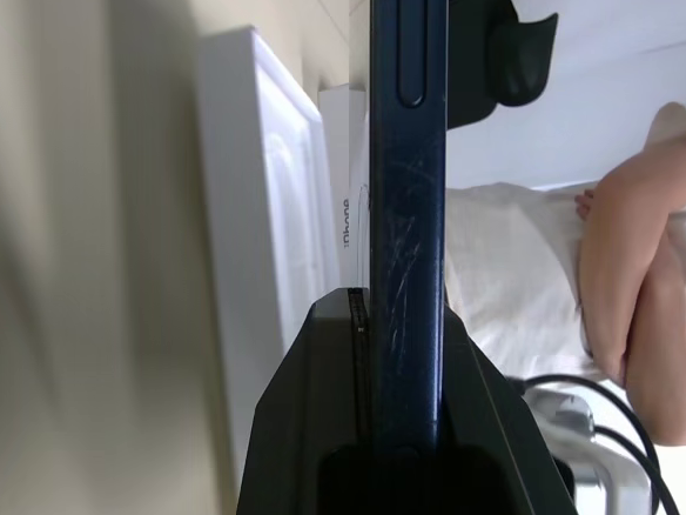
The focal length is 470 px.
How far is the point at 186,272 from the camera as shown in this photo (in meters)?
0.137

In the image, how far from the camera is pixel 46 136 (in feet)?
0.316

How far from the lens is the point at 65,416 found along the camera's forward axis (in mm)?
96

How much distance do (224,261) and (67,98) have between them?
66 millimetres

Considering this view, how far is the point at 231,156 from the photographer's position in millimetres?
146

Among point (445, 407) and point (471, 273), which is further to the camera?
point (471, 273)

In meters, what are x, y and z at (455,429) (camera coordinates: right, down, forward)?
(0.015, 0.023, 0.061)

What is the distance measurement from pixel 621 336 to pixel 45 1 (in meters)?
0.733

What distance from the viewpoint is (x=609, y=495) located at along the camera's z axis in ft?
0.505

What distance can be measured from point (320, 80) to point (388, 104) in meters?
0.233

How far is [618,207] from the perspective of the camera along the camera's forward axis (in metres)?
0.610

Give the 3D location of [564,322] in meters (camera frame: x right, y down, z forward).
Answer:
(0.313, 0.093, 0.653)

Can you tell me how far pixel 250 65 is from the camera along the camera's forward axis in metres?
0.146

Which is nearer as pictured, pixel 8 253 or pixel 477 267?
pixel 8 253

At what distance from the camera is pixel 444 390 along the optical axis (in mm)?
67

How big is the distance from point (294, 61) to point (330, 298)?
18.1cm

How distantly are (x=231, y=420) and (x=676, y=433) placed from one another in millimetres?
725

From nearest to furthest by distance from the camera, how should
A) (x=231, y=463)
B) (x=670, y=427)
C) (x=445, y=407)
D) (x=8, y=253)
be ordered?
(x=445, y=407) < (x=8, y=253) < (x=231, y=463) < (x=670, y=427)

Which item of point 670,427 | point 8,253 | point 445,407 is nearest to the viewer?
point 445,407

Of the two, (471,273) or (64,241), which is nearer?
(64,241)

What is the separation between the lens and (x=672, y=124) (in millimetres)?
617

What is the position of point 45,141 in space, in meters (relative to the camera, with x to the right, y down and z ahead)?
(-0.063, -0.025, 0.096)
